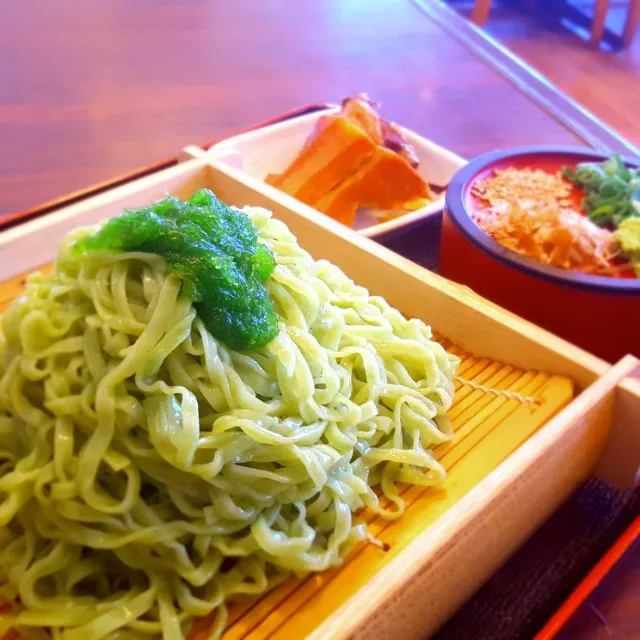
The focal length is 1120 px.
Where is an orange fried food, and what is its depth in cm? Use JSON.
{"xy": [355, 166], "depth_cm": 58.7}
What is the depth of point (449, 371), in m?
0.461
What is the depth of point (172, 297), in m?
0.398
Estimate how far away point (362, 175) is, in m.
0.585
